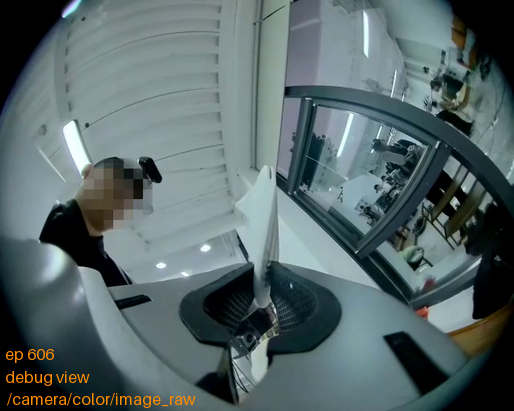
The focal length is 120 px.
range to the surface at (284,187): 126 cm.
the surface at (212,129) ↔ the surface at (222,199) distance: 121 cm.
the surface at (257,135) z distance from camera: 130 cm.
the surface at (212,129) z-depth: 135 cm.
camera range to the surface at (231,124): 124 cm.
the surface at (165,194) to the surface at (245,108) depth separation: 39 cm.
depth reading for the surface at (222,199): 216 cm.
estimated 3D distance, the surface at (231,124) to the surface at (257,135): 34 cm.
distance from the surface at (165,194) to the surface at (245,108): 158 cm.
